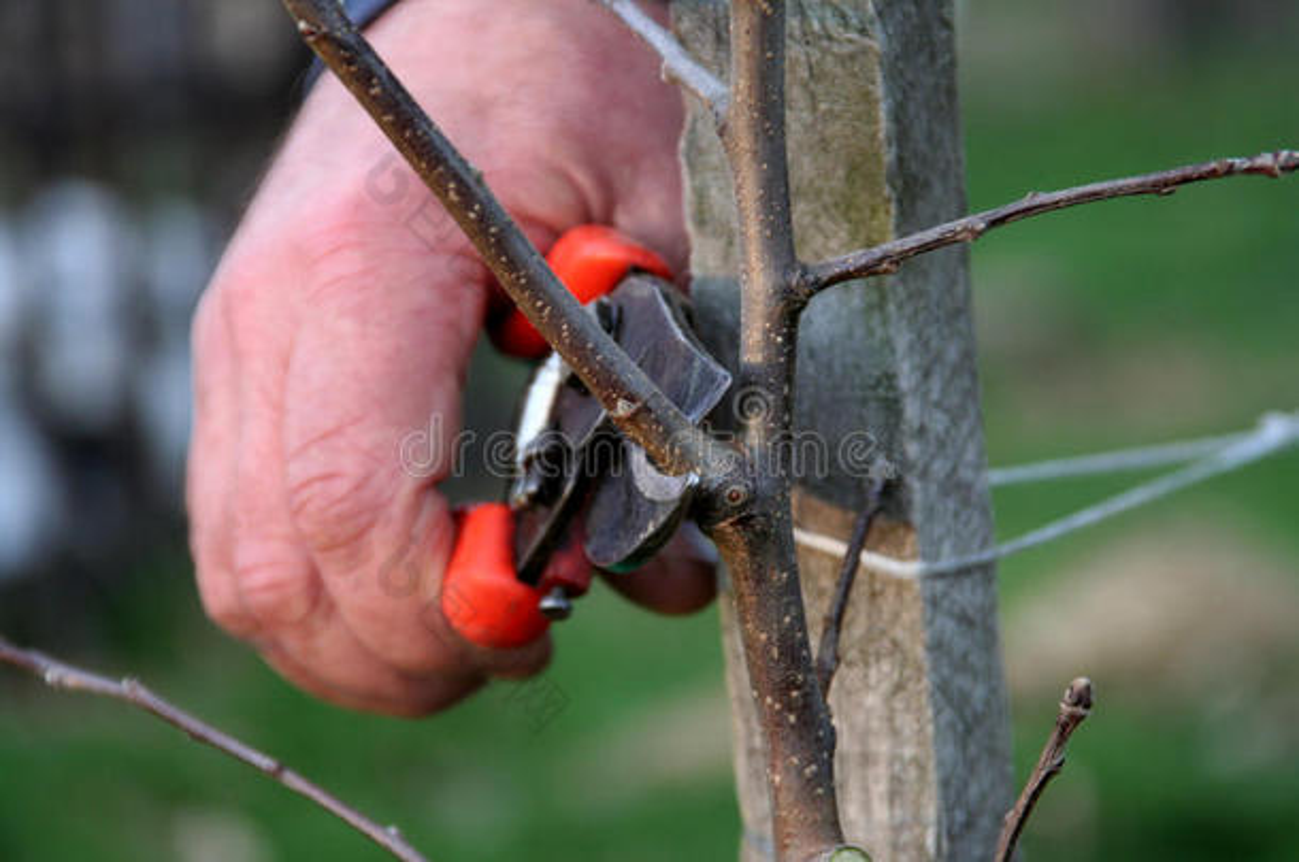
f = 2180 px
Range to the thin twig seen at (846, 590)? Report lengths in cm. 39.6 cm
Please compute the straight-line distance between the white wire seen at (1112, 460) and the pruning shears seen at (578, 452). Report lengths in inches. 5.9 in
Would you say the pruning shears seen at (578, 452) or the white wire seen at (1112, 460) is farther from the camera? the white wire
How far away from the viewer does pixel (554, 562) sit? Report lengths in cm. 43.1 cm
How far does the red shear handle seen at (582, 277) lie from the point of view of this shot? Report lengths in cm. 43.5 cm
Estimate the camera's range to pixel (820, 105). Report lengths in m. 0.391 m
